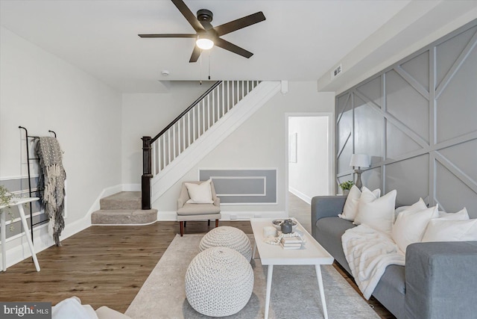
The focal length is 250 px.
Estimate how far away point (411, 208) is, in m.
2.359
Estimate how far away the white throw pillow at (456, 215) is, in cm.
198.0
